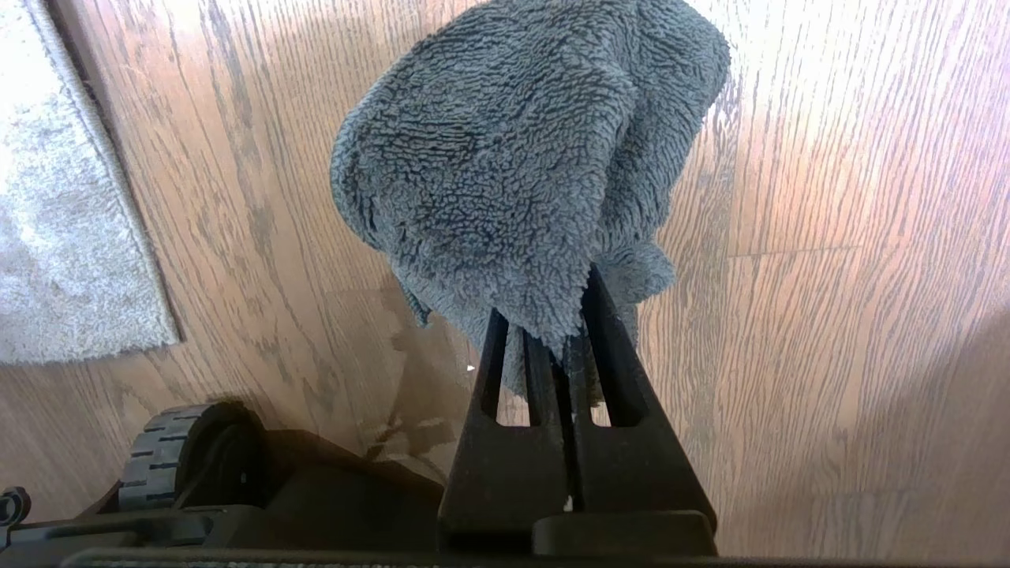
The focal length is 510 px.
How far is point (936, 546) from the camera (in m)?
0.619
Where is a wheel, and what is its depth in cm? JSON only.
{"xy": [198, 456], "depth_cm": 45.6}
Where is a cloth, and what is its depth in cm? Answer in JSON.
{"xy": [82, 297], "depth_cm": 45.9}
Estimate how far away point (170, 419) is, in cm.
45.9
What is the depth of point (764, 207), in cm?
44.7
